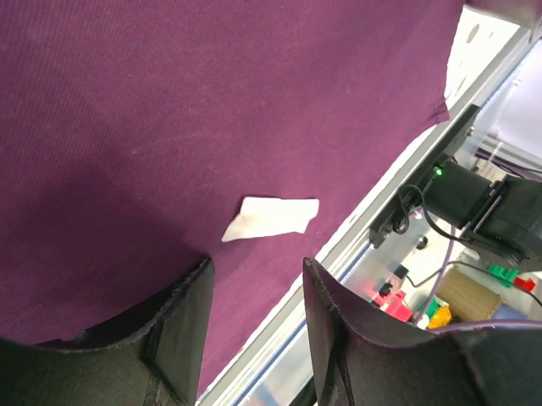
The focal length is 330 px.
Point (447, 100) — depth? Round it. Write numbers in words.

Twelve inches.

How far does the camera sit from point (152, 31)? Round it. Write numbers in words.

Three inches.

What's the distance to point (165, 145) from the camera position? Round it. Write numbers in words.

Four inches.

